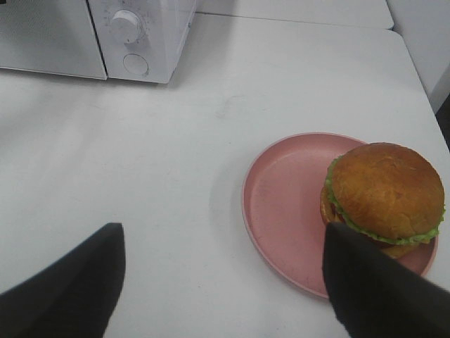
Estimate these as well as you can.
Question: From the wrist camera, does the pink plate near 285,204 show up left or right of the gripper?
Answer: right

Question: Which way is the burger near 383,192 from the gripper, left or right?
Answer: right

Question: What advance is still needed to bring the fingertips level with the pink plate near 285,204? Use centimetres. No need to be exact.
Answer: 25

